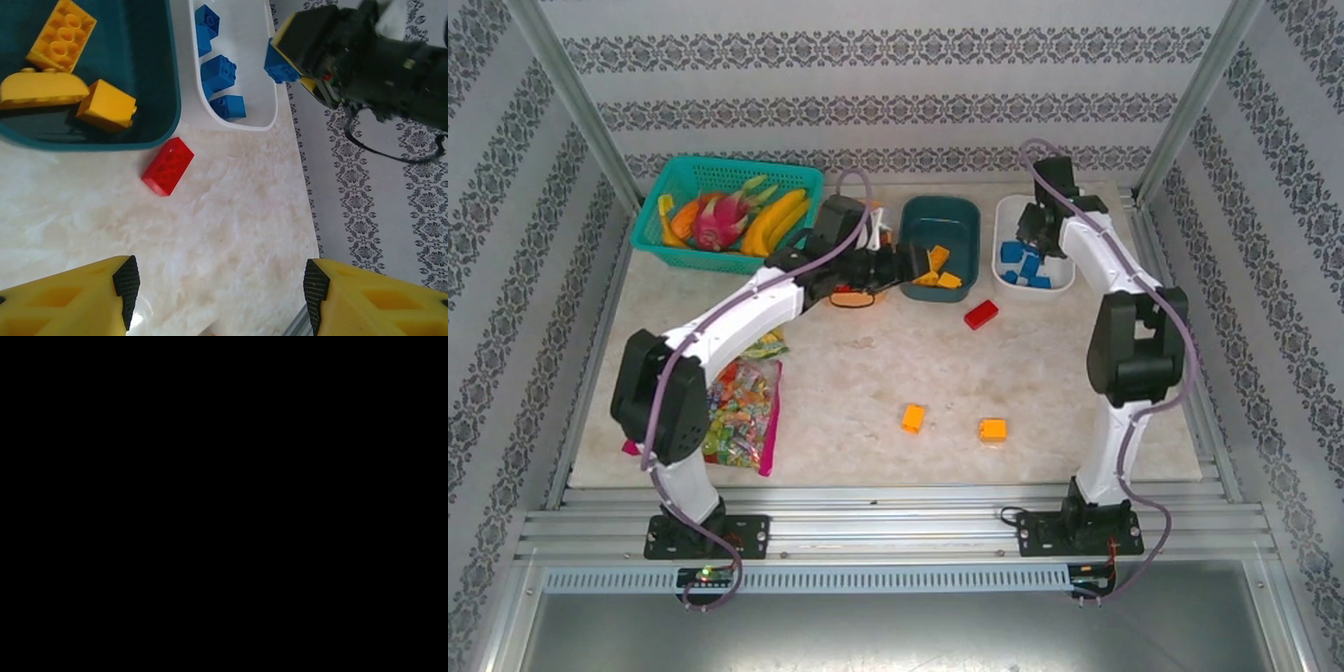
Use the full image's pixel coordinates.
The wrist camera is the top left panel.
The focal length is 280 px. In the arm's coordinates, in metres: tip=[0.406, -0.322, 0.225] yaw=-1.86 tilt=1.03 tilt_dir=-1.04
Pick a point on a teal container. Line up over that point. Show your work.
Teal container: pixel (141, 57)
Spot straight below the gripper: (36, 245)
Offset right in the picture ~ 0.068 m
Offset up in the picture ~ 0.200 m
Picture right, in the arm's axes = (cos(yaw), sin(yaw)) = (cos(-1.86), sin(-1.86)) = (-0.285, -0.958)
Picture up, in the arm's axes = (-sin(yaw), cos(yaw)) = (0.958, -0.285)
Move = offset right * picture right + offset up * picture up = 0.068 * (-0.285, -0.958) + 0.200 * (0.958, -0.285) = (0.172, -0.122) m
Target = tip + move = (0.406, -0.322) + (0.172, -0.122) = (0.578, -0.444) m
Length of the move = sqrt(0.172**2 + (-0.122)**2) = 0.211 m
Already lined up (within 0.02 m)? 0.211 >= 0.02, so no
